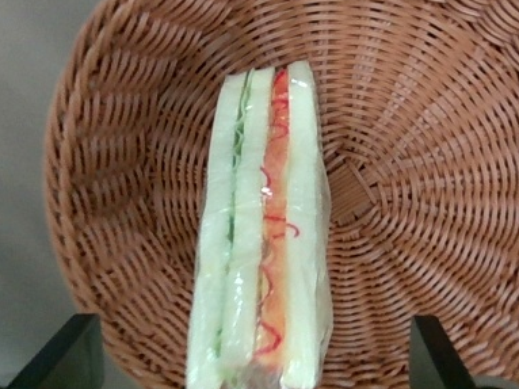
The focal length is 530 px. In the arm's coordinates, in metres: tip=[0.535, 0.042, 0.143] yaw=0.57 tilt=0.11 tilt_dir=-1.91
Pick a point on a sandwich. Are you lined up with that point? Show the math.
Sandwich: pixel (262, 243)
Going straight down, the gripper lands at: (278, 258)
Gap right in the picture ~ -0.007 m
Gap up in the picture ~ 0.004 m
Picture right, in the arm's axes = (cos(yaw), sin(yaw)) = (cos(0.57), sin(0.57)) = (0.842, 0.540)
Picture up, in the arm's axes = (-sin(yaw), cos(yaw)) = (-0.540, 0.842)
Move = gap right * picture right + gap up * picture up = -0.007 * (0.842, 0.540) + 0.004 * (-0.540, 0.842) = (-0.008, 0.000) m
Goal = tip + move = (0.535, 0.042) + (-0.008, 0.000) = (0.527, 0.042) m
Length of the move = sqrt((-0.008)**2 + 0.000**2) = 0.008 m
Lined up (within 0.02 m)? 0.008 < 0.02, so yes
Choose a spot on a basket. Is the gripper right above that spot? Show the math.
Basket: pixel (499, 133)
Going straight down, the gripper lands at: (278, 258)
Gap right in the picture ~ 0.107 m
Gap up in the picture ~ 0.035 m
Picture right, in the arm's axes = (cos(yaw), sin(yaw)) = (cos(0.57), sin(0.57)) = (0.842, 0.540)
Picture up, in the arm's axes = (-sin(yaw), cos(yaw)) = (-0.540, 0.842)
Move = gap right * picture right + gap up * picture up = 0.107 * (0.842, 0.540) + 0.035 * (-0.540, 0.842) = (0.071, 0.087) m
Goal = tip + move = (0.535, 0.042) + (0.071, 0.087) = (0.606, 0.129) m
Length of the move = sqrt(0.071**2 + 0.087**2) = 0.112 m
Lined up (within 0.02 m)? 0.112 >= 0.02, so no
